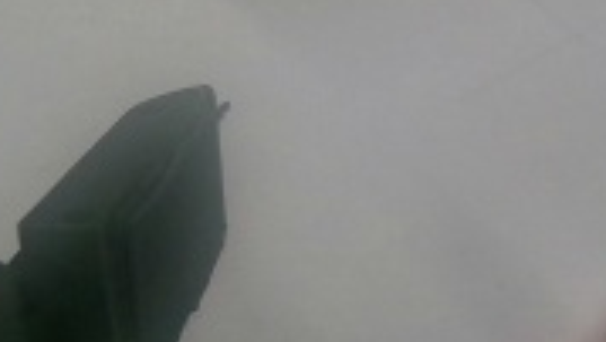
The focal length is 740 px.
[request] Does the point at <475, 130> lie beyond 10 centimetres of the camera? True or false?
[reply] True.
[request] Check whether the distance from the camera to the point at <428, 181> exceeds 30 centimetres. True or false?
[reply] False.
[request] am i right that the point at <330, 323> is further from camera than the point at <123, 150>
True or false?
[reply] True.
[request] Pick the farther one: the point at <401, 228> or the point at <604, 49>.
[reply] The point at <604, 49>.
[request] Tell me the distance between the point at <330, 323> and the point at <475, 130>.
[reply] About 8.1 centimetres.
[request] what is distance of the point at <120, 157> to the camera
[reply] About 8.2 centimetres.
